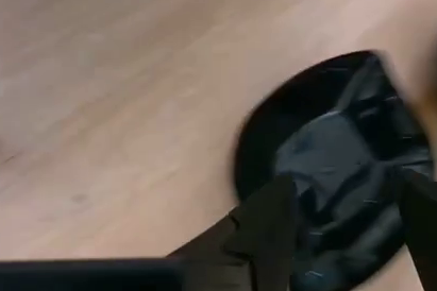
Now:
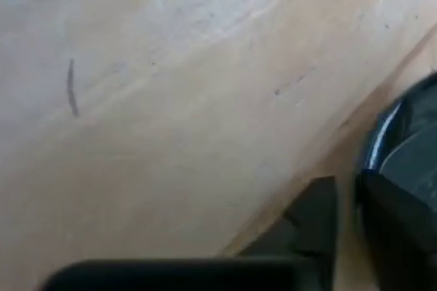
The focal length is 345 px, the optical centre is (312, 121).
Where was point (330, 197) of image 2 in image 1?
on the gripper
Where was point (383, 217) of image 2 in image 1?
on the gripper
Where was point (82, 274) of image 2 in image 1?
on the gripper
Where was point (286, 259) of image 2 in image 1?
on the gripper
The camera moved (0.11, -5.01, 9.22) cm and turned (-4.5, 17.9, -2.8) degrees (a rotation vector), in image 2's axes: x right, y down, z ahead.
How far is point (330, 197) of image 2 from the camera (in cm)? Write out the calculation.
In image 1: it moves with the camera, so can't triangulate
Depth by eye ≈ 8.5 cm
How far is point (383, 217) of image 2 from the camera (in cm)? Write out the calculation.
In image 1: it moves with the camera, so can't triangulate
Depth by eye ≈ 7.9 cm
